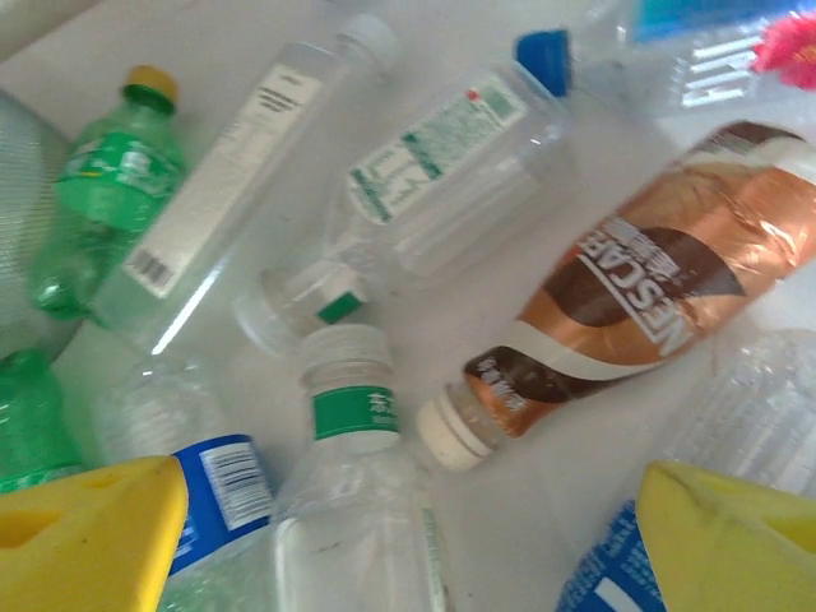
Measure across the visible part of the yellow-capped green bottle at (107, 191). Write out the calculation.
Physical span ≈ 15.0 cm
Edges: (31, 298), (177, 94)
Span in the image = √((177 - 31)² + (298 - 94)²) = 251 px
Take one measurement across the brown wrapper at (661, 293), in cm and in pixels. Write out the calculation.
Physical span ≈ 5.1 cm
Edges: (605, 218), (697, 341)
Span in the image = √((697 - 605)² + (341 - 218)²) = 154 px
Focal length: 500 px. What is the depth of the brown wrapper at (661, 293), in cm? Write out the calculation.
Depth = focal length × physical span / span in the image = 500 × 5.1 / 154 = 16.6 cm
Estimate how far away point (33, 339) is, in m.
0.290
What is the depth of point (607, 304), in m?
0.166
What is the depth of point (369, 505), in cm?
17.1
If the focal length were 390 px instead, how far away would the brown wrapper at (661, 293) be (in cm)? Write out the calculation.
Depth = focal length × physical span / span in the image = 390 × 5.1 / 154 = 12.9 cm
